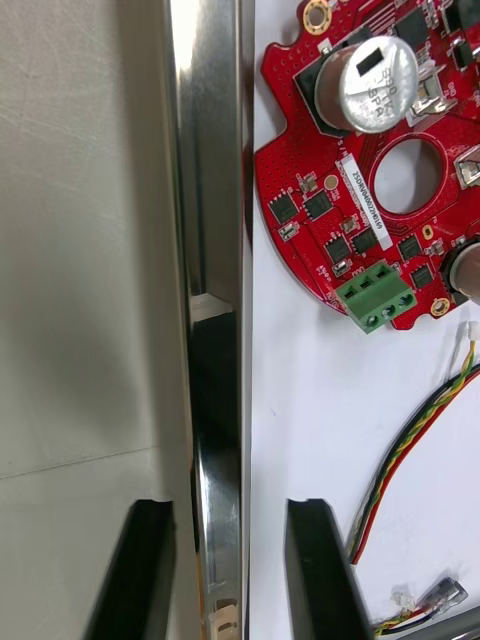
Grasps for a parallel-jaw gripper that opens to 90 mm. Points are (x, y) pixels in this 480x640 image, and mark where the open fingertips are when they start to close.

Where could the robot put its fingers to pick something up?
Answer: [[355, 245], [384, 341]]

